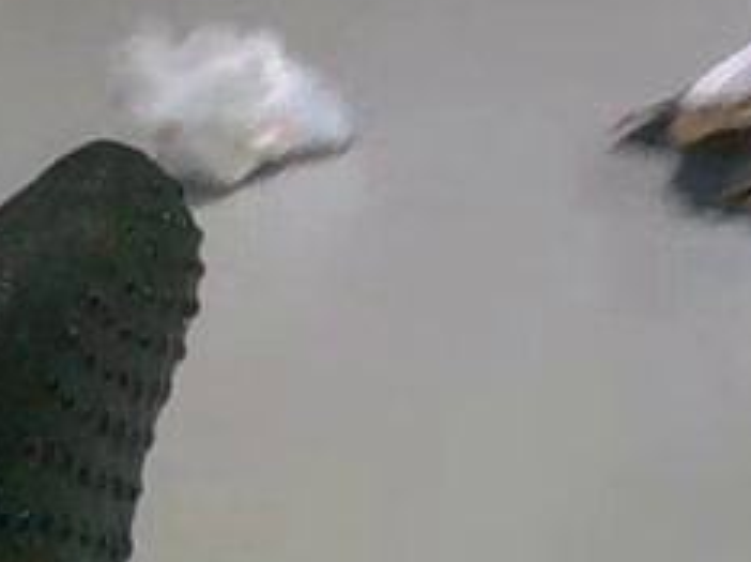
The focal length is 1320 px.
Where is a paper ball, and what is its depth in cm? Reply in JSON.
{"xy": [229, 97], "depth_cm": 36.6}
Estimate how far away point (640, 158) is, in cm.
33.9
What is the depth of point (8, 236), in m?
0.081
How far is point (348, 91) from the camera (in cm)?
42.1
